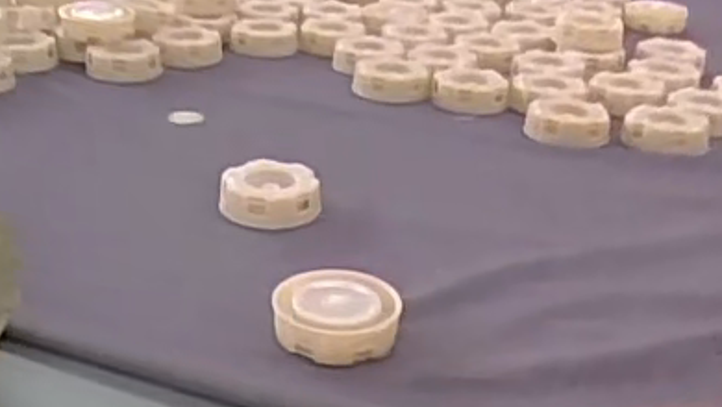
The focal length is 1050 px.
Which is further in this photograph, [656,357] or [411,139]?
[411,139]

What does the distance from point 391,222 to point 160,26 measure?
347mm

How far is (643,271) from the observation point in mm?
607

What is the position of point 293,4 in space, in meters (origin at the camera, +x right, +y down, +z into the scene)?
(-0.065, -0.186, 1.011)

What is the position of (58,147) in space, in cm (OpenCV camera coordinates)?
(-20.9, -3.9, 72.1)

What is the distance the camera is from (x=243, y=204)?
62.9cm

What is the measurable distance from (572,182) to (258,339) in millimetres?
292

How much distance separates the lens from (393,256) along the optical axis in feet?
1.99

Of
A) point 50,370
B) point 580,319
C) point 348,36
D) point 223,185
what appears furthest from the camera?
point 348,36

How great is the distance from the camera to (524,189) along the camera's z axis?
0.70m

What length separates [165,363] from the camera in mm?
496

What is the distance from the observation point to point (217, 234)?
24.75 inches

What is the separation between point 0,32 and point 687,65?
570mm

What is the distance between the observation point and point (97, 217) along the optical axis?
0.64 m

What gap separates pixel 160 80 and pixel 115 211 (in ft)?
0.74

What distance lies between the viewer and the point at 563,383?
1.642ft

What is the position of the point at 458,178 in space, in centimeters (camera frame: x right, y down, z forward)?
(6.5, -1.6, 71.4)

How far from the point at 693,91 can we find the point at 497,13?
0.25 metres

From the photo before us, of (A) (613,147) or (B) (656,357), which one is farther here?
(A) (613,147)

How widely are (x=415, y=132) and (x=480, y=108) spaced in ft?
0.25

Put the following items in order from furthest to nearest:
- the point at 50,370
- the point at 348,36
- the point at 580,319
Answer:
the point at 348,36 > the point at 580,319 > the point at 50,370

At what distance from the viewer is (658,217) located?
26.57 inches
